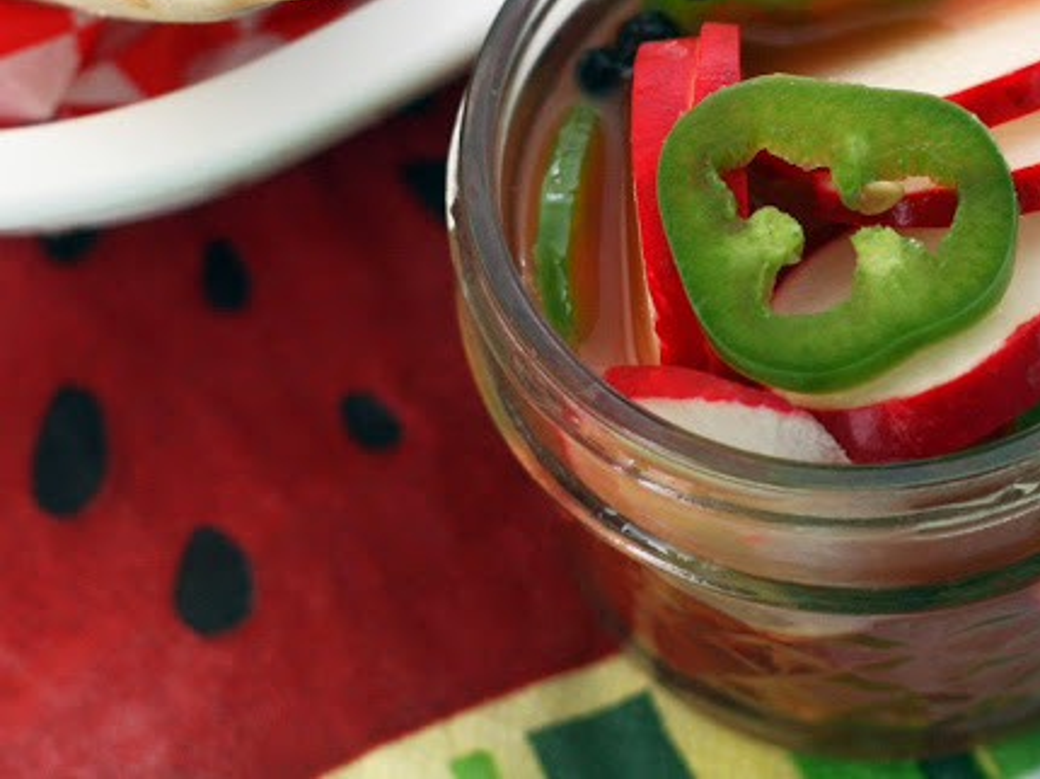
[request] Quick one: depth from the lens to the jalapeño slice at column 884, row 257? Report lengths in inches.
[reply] 9.5 in.
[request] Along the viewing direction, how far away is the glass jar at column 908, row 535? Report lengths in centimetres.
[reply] 24.2 cm.
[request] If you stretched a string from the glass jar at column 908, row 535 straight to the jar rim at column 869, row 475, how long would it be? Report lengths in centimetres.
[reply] 0.8 cm.
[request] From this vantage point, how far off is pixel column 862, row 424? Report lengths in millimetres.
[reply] 243 mm.
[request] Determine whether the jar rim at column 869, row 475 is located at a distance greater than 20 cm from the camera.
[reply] Yep.
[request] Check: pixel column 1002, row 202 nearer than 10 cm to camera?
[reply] Nope.
